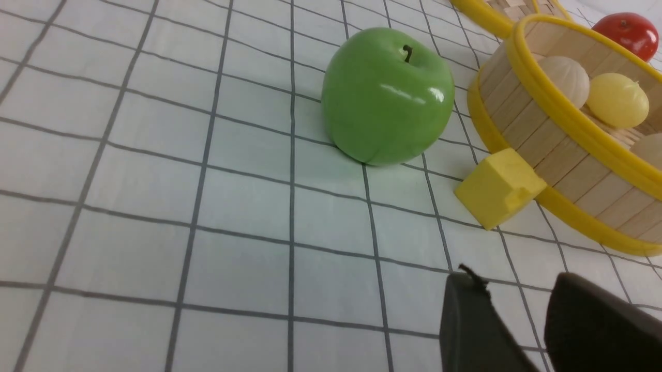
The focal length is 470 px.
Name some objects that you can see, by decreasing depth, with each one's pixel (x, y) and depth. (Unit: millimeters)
- red apple: [633, 31]; 516 mm
- yellow toy fruit: [617, 101]; 403 mm
- round wooden basket: [605, 192]; 314 mm
- yellow block: [503, 183]; 280 mm
- green apple: [387, 96]; 242 mm

